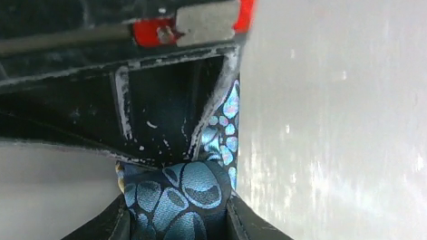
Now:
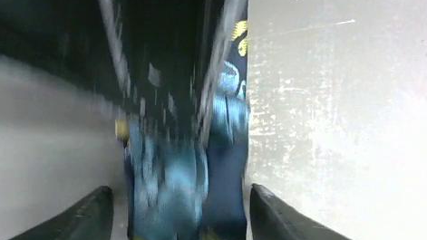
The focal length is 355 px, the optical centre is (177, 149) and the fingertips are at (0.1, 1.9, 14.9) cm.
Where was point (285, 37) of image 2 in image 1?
[283, 96]
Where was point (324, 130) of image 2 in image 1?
[322, 175]
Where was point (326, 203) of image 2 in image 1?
out of view
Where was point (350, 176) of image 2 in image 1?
[350, 220]
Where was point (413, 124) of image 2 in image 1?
[407, 170]
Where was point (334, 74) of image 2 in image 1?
[330, 123]
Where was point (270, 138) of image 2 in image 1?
[272, 183]
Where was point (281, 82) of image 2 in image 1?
[281, 131]
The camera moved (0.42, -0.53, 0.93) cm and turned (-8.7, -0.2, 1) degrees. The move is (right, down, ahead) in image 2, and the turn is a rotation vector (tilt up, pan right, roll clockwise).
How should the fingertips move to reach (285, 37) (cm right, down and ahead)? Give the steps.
Match in image 1: (283, 96)
Lens distortion: small
Without the rotation = (283, 96) rotated by (8.7, 0.2, -1) degrees = (287, 37)
Disparity in x = 287 − 285 = 2 px, too small to triangulate
Depth by eye ≈ 14.1 cm
Right of the camera = (x − centre x) × depth / focal length = (285 − 177) × 14.1 / 355 = 4.3 cm
Down from the camera = (y − centre y) × depth / focal length = (37 − 149) × 14.1 / 355 = -4.4 cm
From the fingertips = (right, down, depth) − fingertips = (4.3, -4.4, 14.1) − (0.1, 1.9, 14.9) = (4.2, -6.3, -0.8) cm
Would closing now pinch that exact spot? no
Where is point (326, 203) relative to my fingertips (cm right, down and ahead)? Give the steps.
Match in image 1: out of view, so can't triangulate
Depth by eye ≈ 15.5 cm
Right of the camera = (x − centre x) × depth / focal length = (326 − 177) × 15.5 / 355 = 6.5 cm
Down from the camera = (y − centre y) × depth / focal length = (203 − 149) × 15.5 / 355 = 2.4 cm
From the fingertips = (right, down, depth) − fingertips = (6.5, 2.4, 15.5) − (0.1, 1.9, 14.9) = (6.4, 0.5, 0.6) cm
Would closing now pinch that exact spot? no
